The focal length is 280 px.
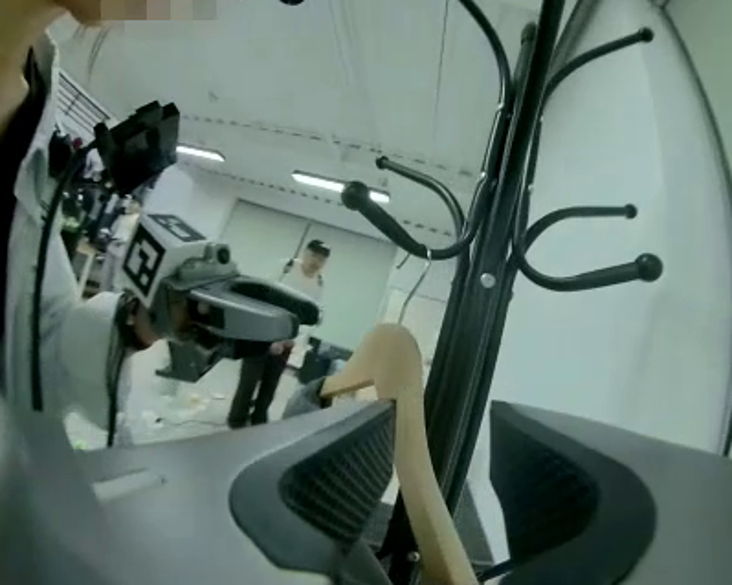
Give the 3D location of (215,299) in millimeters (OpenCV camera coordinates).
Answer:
(-126, 7, 232)

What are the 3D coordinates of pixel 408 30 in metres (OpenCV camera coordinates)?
(0.150, -1.621, 1.307)

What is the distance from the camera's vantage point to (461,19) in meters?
1.085

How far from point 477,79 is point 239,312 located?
6.690 feet

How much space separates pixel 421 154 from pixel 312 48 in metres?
1.400

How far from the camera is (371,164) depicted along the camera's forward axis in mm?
2836

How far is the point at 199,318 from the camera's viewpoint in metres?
0.240

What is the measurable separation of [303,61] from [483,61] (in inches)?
57.09

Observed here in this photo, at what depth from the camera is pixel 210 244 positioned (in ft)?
0.898

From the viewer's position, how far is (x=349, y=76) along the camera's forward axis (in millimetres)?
1903

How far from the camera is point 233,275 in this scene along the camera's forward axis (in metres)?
0.292

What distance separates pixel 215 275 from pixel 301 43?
237.1 centimetres

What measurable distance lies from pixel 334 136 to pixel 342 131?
174 mm

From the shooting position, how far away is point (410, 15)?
1.202 m

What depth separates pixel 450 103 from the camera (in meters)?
1.773

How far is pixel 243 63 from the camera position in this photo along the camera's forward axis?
2.116m

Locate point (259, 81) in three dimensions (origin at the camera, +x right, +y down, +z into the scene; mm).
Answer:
(-1150, -1975, 2326)
